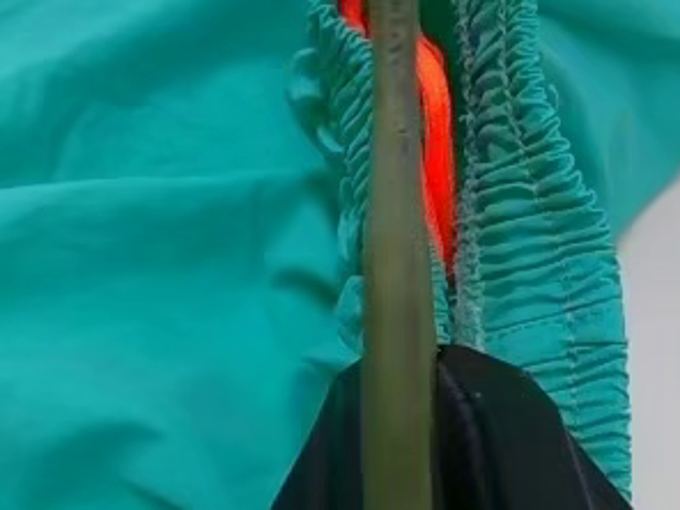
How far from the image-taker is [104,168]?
19.7 cm

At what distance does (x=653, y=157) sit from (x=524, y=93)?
141 mm

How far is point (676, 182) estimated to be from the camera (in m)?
0.251

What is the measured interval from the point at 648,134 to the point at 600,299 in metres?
0.148

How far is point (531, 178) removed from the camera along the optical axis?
0.121 m

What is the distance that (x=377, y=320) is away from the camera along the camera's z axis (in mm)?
82

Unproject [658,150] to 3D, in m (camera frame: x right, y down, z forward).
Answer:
(0.088, -0.028, 0.251)

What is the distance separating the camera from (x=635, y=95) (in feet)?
0.832

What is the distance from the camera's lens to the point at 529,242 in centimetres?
12.0

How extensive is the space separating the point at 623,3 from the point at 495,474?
0.215 m

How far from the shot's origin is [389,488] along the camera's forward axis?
0.069 m

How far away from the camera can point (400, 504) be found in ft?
0.224

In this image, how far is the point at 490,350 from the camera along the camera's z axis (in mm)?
117

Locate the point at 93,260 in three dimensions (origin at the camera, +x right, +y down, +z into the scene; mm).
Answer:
(-48, 1, 174)

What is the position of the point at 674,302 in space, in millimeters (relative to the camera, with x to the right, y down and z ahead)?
(85, 12, 231)
